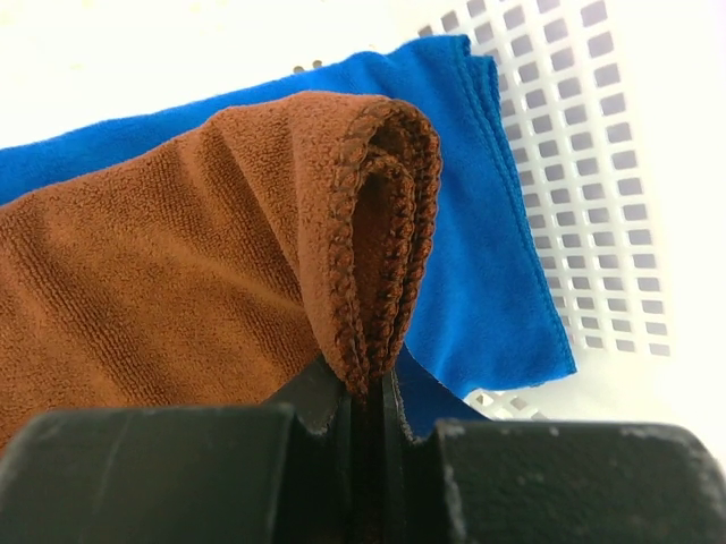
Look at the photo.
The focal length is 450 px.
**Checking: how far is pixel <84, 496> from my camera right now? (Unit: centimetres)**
It's about 3.0 cm away.

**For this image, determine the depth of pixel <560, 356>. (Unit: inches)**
Roughly 8.6 in from the viewpoint.

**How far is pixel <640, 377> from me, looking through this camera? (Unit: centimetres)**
I'd estimate 20.1 cm.

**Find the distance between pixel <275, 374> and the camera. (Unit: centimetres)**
Pixel <275, 374> sits about 14.0 cm away.

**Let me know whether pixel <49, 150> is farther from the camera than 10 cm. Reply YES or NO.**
YES.

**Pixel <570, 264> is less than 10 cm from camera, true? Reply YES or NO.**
NO.

